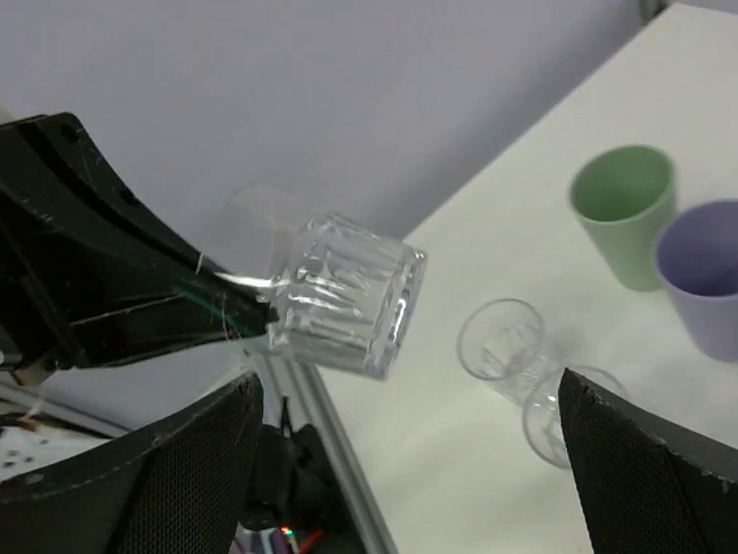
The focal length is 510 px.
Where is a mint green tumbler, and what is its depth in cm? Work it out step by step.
Location: (623, 194)
Edge pixels: (623, 146), (623, 284)
Apparent size = 284 − 146 = 138 px
True size ≈ 13.2 cm
Distance = focal length × true size / apparent size = 510 × 13.2 / 138 = 48.8 cm
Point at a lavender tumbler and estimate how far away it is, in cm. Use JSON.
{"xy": [723, 254], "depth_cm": 40.8}
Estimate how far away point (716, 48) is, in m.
0.616
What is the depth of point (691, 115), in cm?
58.5
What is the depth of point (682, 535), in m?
0.080
